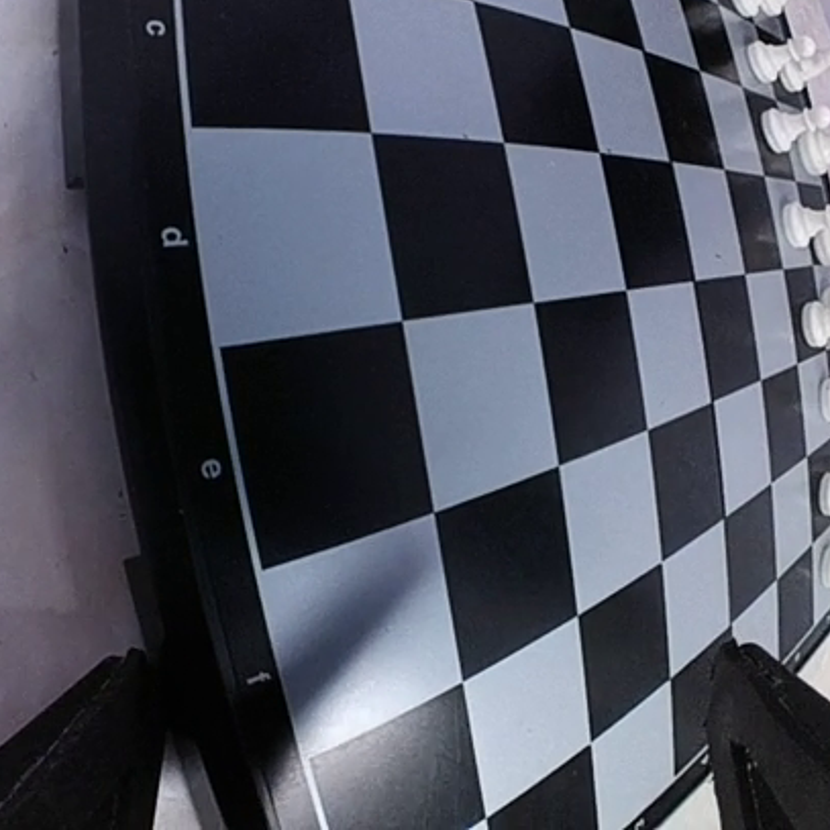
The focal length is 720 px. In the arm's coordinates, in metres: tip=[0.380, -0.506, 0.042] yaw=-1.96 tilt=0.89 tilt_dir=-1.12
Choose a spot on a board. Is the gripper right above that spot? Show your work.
Board: at (482, 290)
Where the gripper would land: (371, 676)
Error right in the picture ≈ 0.025 m
Error up in the picture ≈ 0.064 m
Picture right, in the arm's axes = (cos(yaw), sin(yaw)) = (cos(-1.96), sin(-1.96)) = (-0.379, -0.925)
Picture up, in the arm's axes = (-sin(yaw), cos(yaw)) = (0.925, -0.379)
Move = error right × picture right + error up × picture up = 0.025 × (-0.379, -0.925) + 0.064 × (0.925, -0.379) = (0.050, -0.047) m
Target = tip + move = (0.380, -0.506) + (0.050, -0.047) = (0.430, -0.553) m
Length of the move = √(0.050² + (-0.047)²) = 0.069 m
Lined up (within 0.02 m)? 0.069 ≥ 0.02, so no
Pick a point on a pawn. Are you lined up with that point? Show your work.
Pawn: at (780, 125)
Where the gripper would land: (371, 676)
Error right in the picture ≈ 0.168 m
Error up in the picture ≈ 0.144 m
Picture right, in the arm's axes = (cos(yaw), sin(yaw)) = (cos(-1.96), sin(-1.96)) = (-0.379, -0.925)
Picture up, in the arm's axes = (-sin(yaw), cos(yaw)) = (0.925, -0.379)
Move = error right × picture right + error up × picture up = 0.168 × (-0.379, -0.925) + 0.144 × (0.925, -0.379) = (0.070, -0.210) m
Target = tip + move = (0.380, -0.506) + (0.070, -0.210) = (0.450, -0.716) m
Length of the move = √(0.070² + (-0.210)²) = 0.221 m
Lined up (within 0.02 m)? 0.221 ≥ 0.02, so no
